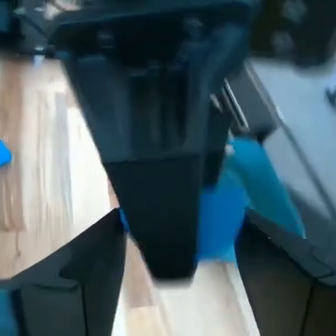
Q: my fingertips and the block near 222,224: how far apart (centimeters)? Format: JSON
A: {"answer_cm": 2.0}
